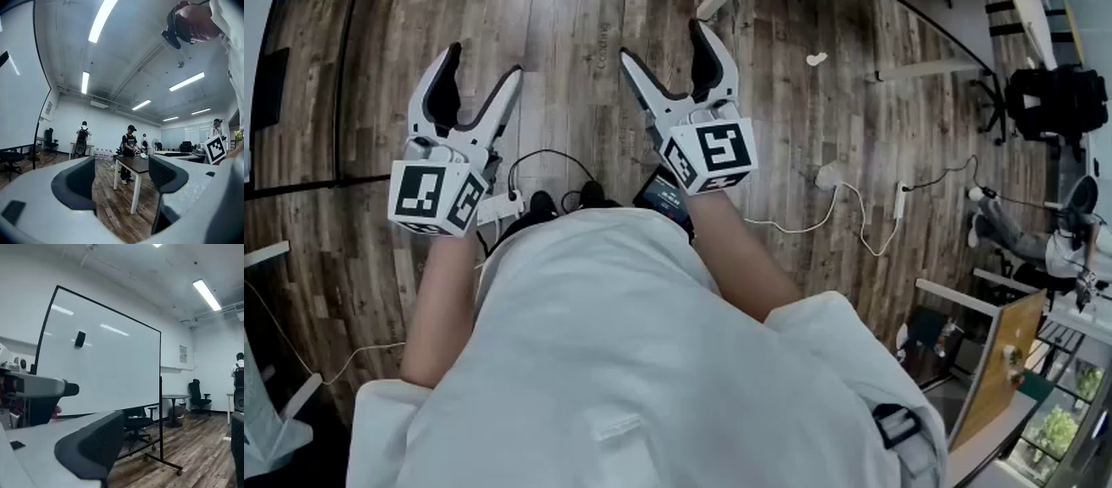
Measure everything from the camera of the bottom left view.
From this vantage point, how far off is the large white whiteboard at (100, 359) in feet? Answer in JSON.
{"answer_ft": 3.7}
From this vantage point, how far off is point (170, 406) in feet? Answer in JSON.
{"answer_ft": 11.8}
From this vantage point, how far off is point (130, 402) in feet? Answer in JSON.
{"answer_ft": 4.2}
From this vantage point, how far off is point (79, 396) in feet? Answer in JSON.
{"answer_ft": 3.4}
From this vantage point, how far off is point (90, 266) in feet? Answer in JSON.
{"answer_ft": 7.5}
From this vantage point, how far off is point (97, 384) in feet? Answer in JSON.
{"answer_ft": 3.6}
